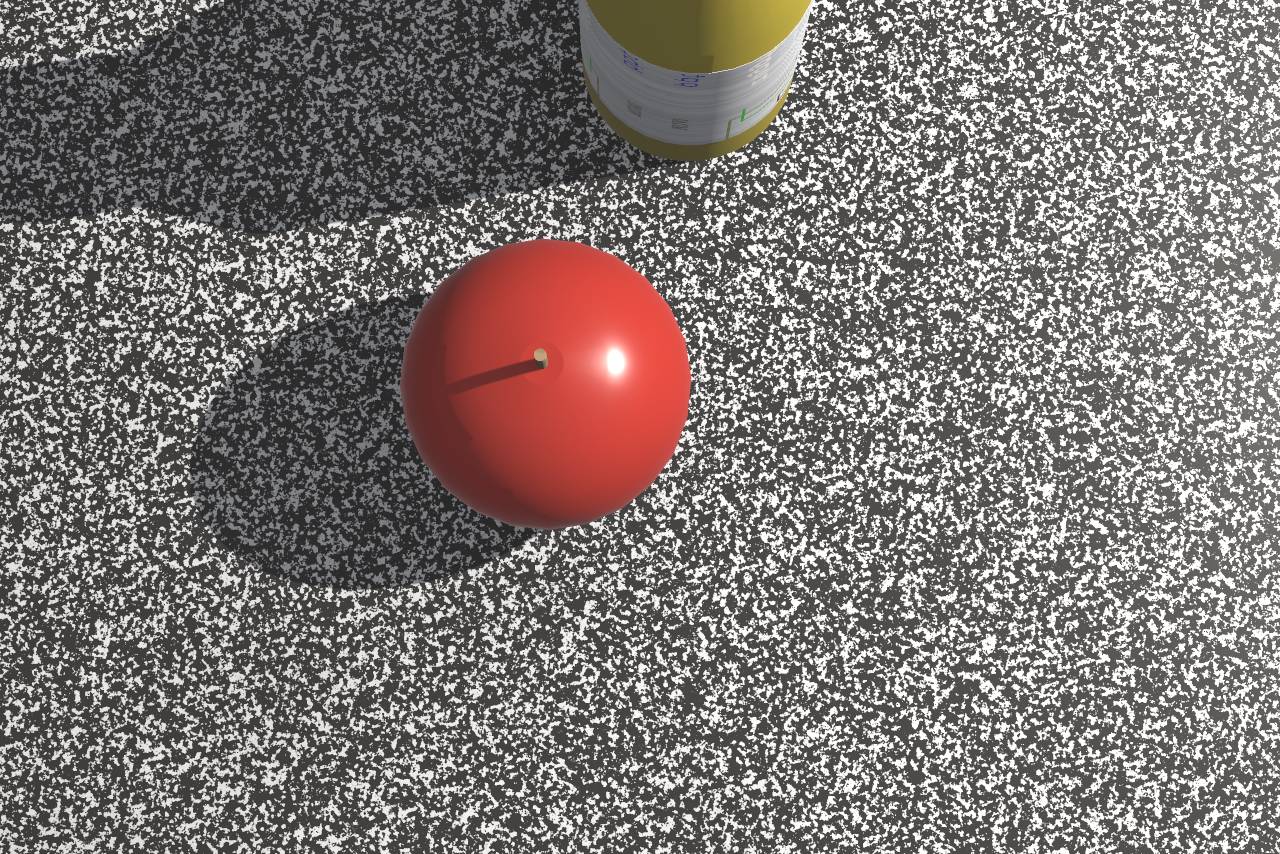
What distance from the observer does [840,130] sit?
21.25 inches

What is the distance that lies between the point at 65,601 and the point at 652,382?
0.14m

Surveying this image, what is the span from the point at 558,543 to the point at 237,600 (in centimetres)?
7.2

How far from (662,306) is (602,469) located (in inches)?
1.49

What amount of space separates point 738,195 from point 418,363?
9.4 centimetres

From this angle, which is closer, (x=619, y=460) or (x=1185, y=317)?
(x=619, y=460)

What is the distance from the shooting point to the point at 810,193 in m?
0.54

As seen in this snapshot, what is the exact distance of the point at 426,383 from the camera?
484 millimetres

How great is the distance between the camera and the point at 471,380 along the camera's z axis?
0.48 meters

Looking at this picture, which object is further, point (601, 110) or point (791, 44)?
point (601, 110)

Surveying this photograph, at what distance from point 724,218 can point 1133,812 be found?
0.16 meters

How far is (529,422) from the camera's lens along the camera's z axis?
0.47 metres

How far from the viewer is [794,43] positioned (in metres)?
0.48

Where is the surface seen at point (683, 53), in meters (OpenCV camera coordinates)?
(0.008, -0.072, 0.456)

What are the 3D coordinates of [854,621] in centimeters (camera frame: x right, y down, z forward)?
(4.8, 4.3, 52.5)

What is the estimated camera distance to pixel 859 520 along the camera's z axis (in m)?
0.53

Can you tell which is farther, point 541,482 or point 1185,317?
point 1185,317

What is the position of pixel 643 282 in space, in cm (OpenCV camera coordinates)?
(0.1, -3.0, 49.4)

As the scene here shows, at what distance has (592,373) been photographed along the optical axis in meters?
0.48

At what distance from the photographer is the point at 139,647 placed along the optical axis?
52.3cm

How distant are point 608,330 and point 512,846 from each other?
4.73 inches
